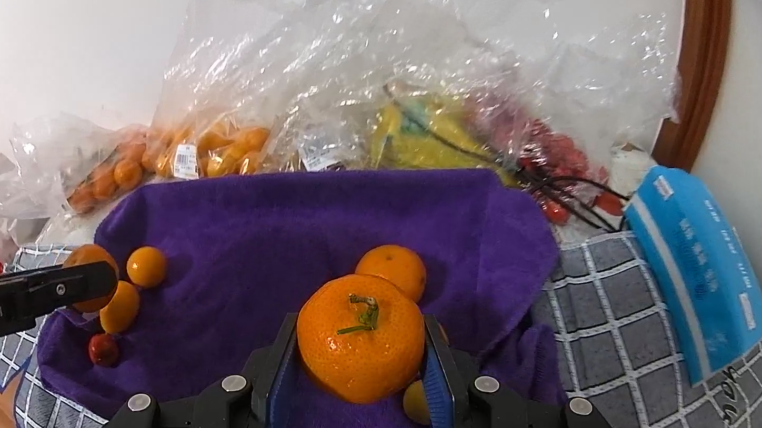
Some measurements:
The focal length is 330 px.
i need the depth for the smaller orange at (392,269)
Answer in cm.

17.9 cm

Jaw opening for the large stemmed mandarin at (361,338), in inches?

1.6 in

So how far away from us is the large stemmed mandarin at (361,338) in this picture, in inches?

3.6 in

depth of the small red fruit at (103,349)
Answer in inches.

6.6 in

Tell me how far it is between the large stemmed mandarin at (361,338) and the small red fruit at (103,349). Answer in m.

0.204 m

